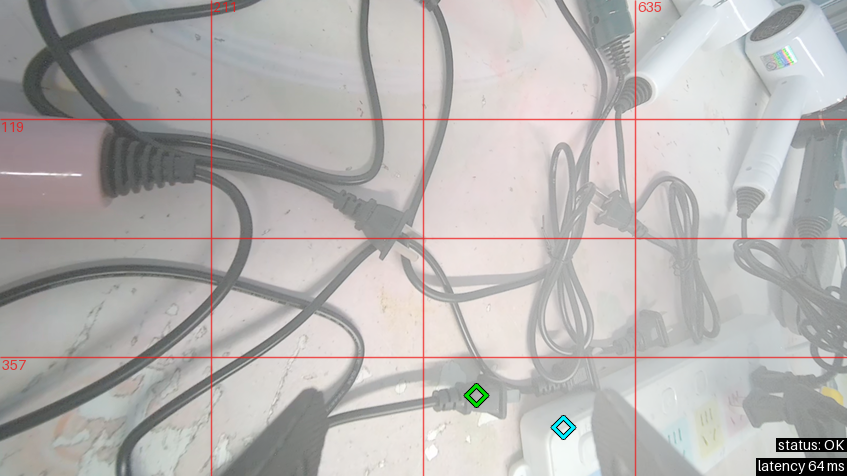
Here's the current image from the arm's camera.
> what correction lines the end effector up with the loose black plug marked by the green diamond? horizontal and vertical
0.9 cm right, then 9.6 cm down
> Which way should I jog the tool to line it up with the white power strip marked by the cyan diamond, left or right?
right
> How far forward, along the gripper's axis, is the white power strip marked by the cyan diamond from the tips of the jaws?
6.7 cm
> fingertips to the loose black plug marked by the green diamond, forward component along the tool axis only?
6.6 cm
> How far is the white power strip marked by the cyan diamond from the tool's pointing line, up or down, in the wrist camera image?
12.5 cm down
